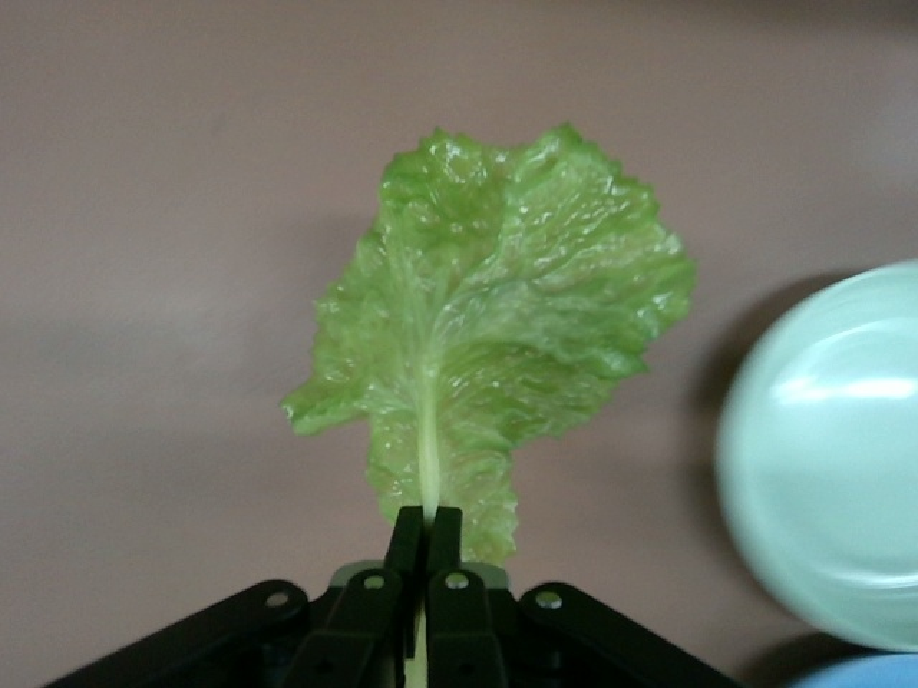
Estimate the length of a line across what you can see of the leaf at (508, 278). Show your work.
Real span ≈ 12.0 cm
Opposite edges: (367, 472), (600, 152)
Apparent span = √((600 − 367)² + (472 − 152)²) = 396 px
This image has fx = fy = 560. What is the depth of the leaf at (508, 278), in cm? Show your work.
Distance from the camera = focal length × real span ÷ apparent span = 560 × 12.0 ÷ 396 = 17.0 cm
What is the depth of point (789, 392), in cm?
29.7
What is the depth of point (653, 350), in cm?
30.9
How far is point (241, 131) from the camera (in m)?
0.313
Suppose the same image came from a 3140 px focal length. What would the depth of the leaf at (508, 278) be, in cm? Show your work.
Distance from the camera = focal length × real span ÷ apparent span = 3140 × 12.0 ÷ 396 = 95.2 cm
